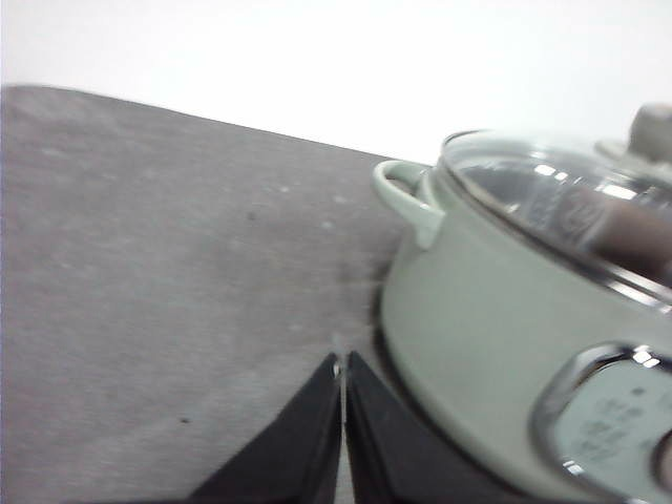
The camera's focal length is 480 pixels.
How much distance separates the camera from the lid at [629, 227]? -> 30.3 cm.
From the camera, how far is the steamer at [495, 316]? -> 23.0 cm.
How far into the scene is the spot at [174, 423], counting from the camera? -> 25.1 cm.
